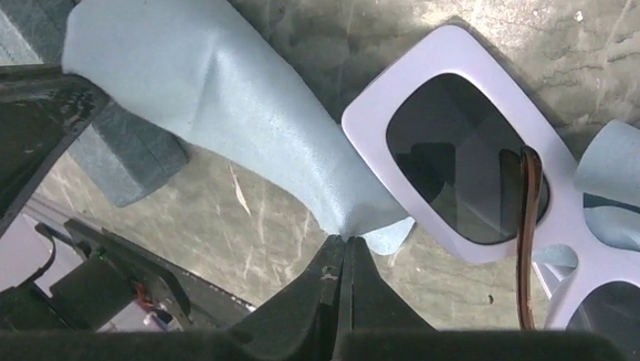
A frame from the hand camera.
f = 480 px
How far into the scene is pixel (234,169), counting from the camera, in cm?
26.2
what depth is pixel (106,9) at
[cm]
15.6
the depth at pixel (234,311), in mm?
397
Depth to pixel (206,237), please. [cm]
34.7
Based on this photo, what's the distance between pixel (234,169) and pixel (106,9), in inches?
4.7
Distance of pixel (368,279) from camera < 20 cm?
Yes.
